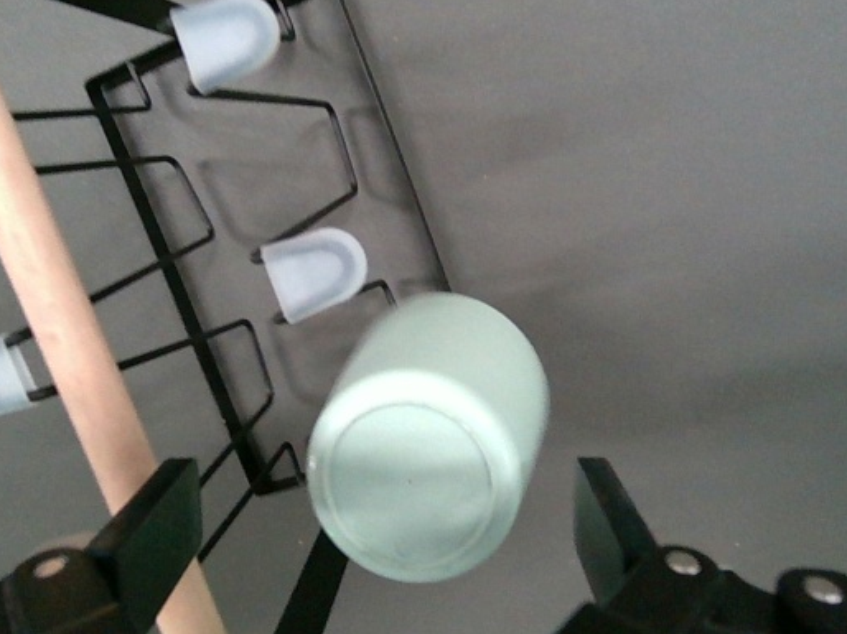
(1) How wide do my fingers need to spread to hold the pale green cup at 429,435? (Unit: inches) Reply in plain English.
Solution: The pale green cup at 429,435 is approximately 2.2 inches in width.
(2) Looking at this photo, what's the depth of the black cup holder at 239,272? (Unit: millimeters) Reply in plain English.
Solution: The range from the camera to the black cup holder at 239,272 is 324 millimeters.
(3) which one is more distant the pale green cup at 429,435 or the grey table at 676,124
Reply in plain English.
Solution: Checking the pale green cup at 429,435 against the grey table at 676,124, the farther from the camera turns out to be the grey table.
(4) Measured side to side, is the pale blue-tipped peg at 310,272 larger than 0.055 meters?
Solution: no
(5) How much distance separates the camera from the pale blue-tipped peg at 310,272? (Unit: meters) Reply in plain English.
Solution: The range from the camera to the pale blue-tipped peg at 310,272 is 0.160 meters.
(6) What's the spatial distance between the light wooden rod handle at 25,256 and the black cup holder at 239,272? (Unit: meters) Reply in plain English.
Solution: The straight-line distance between the light wooden rod handle at 25,256 and the black cup holder at 239,272 is 0.183 meters.
